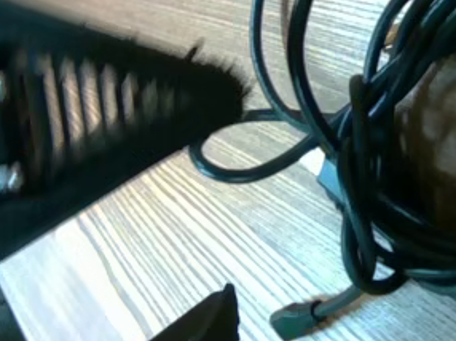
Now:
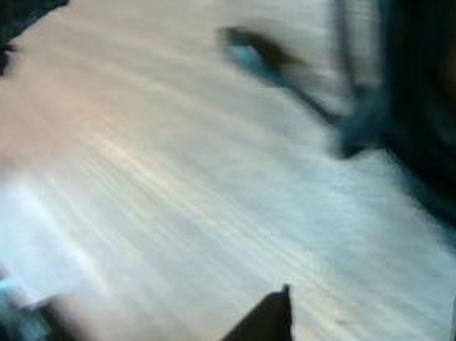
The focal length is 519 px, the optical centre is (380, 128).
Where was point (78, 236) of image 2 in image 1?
[122, 300]
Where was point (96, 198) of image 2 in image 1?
[155, 265]
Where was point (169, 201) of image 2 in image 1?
[247, 288]
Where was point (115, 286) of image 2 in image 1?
out of view
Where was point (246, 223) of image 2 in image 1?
[342, 331]
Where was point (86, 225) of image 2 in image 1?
[136, 291]
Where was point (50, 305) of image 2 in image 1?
out of view
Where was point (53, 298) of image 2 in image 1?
out of view
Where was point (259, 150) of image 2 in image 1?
hidden
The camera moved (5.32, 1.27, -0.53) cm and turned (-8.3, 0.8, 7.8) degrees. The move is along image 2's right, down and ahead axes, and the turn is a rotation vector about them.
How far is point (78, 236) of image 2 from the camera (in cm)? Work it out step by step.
Match in image 1: (122, 300)
Lens distortion: small
Without the rotation = (122, 300) rotated by (8.3, -0.8, -7.8) degrees = (144, 253)
Shift in x = 144 - 78 = 66 px
Pixels from centre = 144 - 380 = -236 px
Depth = (focal length * move right - pixels from centre * move ahead) / shift = (519 * 5.32 - (-236) * (-0.53)) / 66 = (2761.08 - 125.08) / 66 = 2636 / 66 = 39.9 cm
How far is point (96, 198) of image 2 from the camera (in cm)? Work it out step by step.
Match in image 1: (155, 265)
Lens distortion: small
Without the rotation = (155, 265) rotated by (8.3, -0.8, -7.8) degrees = (169, 216)
Shift in x = 169 - 96 = 73 px
Pixels from centre = 169 - 380 = -211 px
Depth = (focal length * move right - pixels from centre * move ahead) / shift = (519 * 5.32 - (-211) * (-0.53)) / 73 = (2761.08 - 111.83) / 73 = 2649.25 / 73 = 36.3 cm
